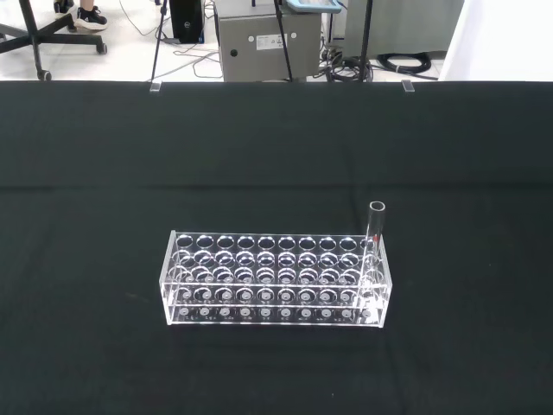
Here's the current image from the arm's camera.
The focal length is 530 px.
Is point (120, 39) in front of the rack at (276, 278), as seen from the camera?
Nope
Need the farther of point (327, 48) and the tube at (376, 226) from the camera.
Point (327, 48)
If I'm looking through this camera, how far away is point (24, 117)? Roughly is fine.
About 37 inches
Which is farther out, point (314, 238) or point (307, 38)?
Point (307, 38)
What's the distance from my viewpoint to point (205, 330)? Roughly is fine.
About 24 inches
